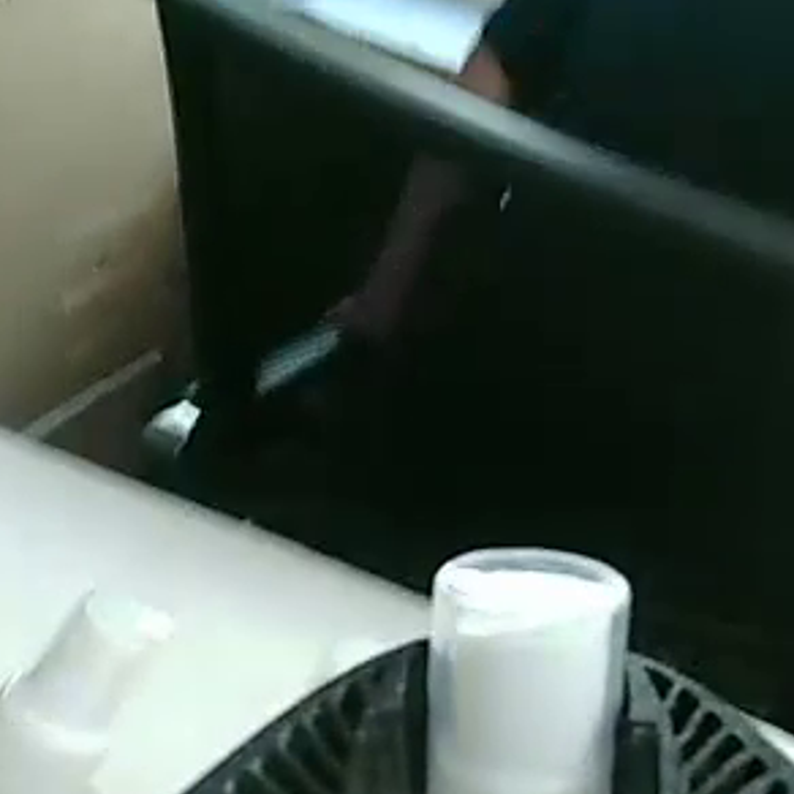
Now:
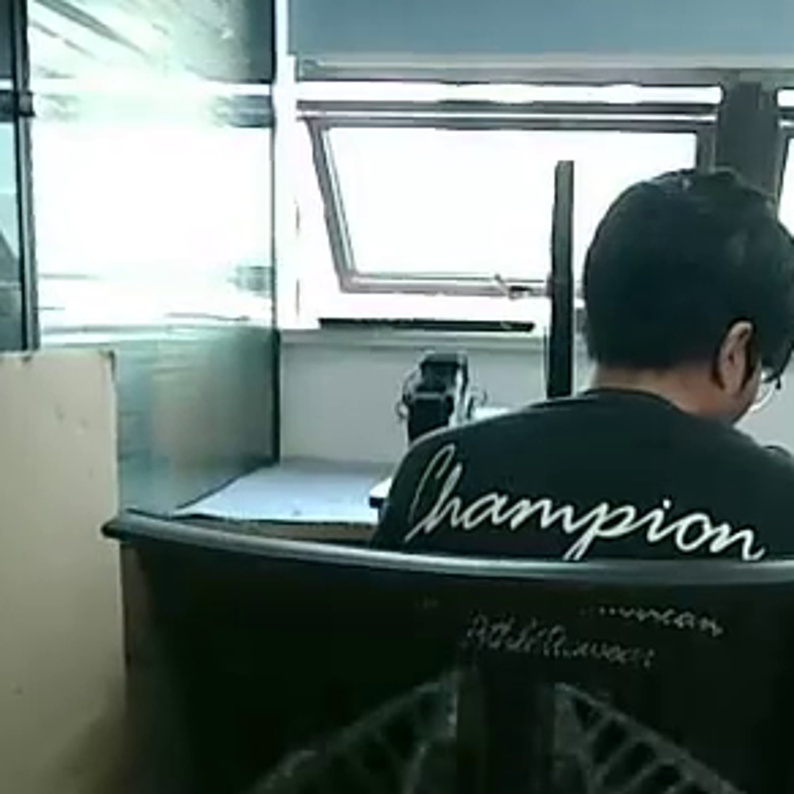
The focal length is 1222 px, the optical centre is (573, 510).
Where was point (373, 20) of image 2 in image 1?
out of view
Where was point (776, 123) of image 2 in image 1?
out of view
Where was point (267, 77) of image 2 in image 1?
out of view
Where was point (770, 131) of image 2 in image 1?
out of view
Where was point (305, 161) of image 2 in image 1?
out of view
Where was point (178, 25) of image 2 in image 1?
out of view
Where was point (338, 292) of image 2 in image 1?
out of view
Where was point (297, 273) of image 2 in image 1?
out of view
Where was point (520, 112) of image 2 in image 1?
out of view
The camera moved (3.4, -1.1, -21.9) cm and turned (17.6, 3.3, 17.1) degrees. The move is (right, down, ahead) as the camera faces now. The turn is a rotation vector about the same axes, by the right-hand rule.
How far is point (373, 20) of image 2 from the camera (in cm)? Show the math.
Same point in image 1: out of view, so can't triangulate
Estimated depth ≈ 214.9 cm
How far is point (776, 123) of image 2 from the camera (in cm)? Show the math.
Same point in image 1: out of view, so can't triangulate
Estimated depth ≈ 220.9 cm
